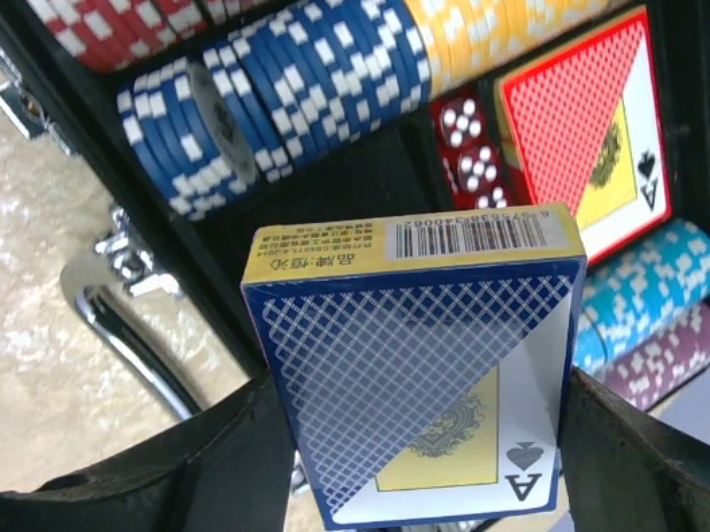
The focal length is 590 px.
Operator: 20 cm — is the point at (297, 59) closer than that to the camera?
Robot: yes
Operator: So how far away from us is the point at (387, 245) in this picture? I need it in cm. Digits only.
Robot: 11.0
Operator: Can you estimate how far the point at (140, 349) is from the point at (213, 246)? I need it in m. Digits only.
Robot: 0.061
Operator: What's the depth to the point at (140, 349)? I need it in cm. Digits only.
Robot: 21.1
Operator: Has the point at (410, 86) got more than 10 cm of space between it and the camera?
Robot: yes
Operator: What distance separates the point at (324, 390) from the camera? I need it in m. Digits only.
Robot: 0.124
